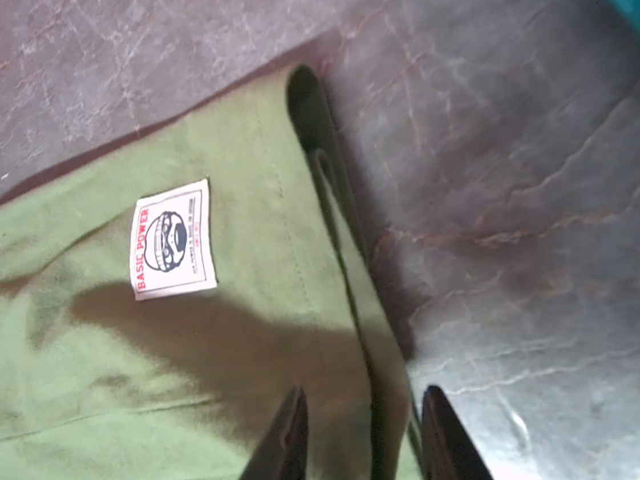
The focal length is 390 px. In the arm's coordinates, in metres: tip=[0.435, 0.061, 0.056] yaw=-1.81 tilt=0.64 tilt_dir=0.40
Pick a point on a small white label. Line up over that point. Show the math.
Small white label: at (169, 238)
Spot straight below the gripper: (396, 360)
Gap right in the image: about -0.092 m
Gap up in the image: about 0.035 m
Image right, in the arm's axes = (cos(yaw), sin(yaw)) = (cos(-1.81), sin(-1.81)) = (-0.237, -0.972)
Image up, in the arm's axes = (-sin(yaw), cos(yaw)) = (0.972, -0.237)
Move = gap right * image right + gap up * image up = -0.092 * (-0.237, -0.972) + 0.035 * (0.972, -0.237) = (0.056, 0.081) m
Target = tip + move = (0.435, 0.061) + (0.056, 0.081) = (0.491, 0.142) m
Length of the move = sqrt(0.056^2 + 0.081^2) = 0.098 m
Lined up already (within 0.02 m)? 0.098 >= 0.02, so no
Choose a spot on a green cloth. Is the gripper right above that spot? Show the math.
Green cloth: at (32, 407)
Spot straight below the gripper: (396, 360)
Gap right in the image: about -0.163 m
Gap up in the image: about -0.036 m
Image right, in the arm's axes = (cos(yaw), sin(yaw)) = (cos(-1.81), sin(-1.81)) = (-0.237, -0.972)
Image up, in the arm's axes = (-sin(yaw), cos(yaw)) = (0.972, -0.237)
Move = gap right * image right + gap up * image up = -0.163 * (-0.237, -0.972) + (-0.036) * (0.972, -0.237) = (0.004, 0.167) m
Target = tip + move = (0.435, 0.061) + (0.004, 0.167) = (0.439, 0.228) m
Length of the move = sqrt(0.004^2 + 0.167^2) = 0.167 m
Lined up (within 0.02 m)? 0.167 >= 0.02, so no
